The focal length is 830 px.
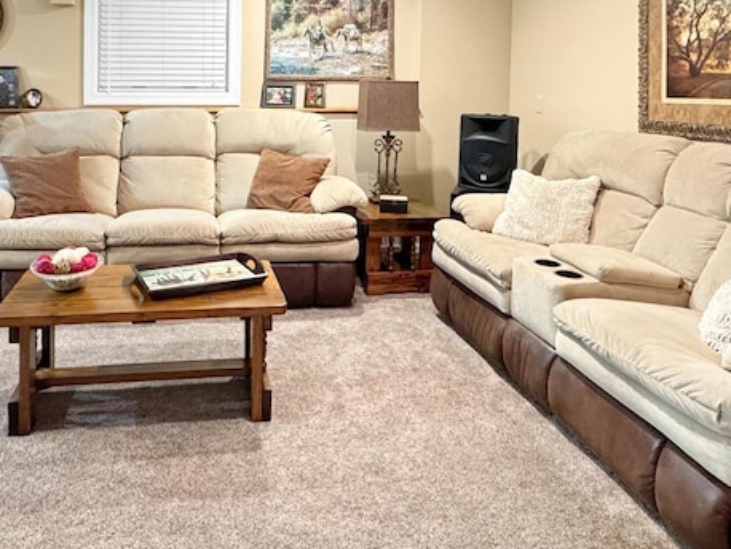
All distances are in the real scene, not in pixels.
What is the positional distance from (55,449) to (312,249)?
2.11m

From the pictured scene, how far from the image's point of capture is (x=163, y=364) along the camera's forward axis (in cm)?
333

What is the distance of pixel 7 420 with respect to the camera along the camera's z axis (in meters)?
3.12

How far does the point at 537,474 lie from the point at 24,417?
1.81 metres

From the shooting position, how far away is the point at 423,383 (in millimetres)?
3629

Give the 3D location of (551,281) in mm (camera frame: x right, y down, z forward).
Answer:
(721, 27, 3230)

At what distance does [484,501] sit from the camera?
8.56 ft

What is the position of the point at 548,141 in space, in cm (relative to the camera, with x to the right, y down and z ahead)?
(122, -89, 550)

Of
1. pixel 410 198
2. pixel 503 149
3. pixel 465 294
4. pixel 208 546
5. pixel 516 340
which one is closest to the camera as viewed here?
pixel 208 546

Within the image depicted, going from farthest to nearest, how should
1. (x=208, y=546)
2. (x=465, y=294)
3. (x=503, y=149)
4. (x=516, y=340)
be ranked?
(x=503, y=149) > (x=465, y=294) > (x=516, y=340) > (x=208, y=546)

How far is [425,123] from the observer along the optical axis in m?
5.92

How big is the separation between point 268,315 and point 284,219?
169cm

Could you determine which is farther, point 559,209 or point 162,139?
point 162,139

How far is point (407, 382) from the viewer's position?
143 inches

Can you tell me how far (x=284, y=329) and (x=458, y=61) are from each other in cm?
260

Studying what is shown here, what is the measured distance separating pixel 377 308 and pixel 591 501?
236 centimetres

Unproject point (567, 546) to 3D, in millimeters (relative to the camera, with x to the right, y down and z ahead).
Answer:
(563, 758, 2360)

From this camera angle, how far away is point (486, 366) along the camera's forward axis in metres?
3.88

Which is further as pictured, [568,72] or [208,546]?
[568,72]

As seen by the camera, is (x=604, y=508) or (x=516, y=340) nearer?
(x=604, y=508)

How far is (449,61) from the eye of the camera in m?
5.86

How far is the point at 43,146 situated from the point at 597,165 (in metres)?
3.34

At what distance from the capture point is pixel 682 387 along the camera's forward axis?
2.27 meters
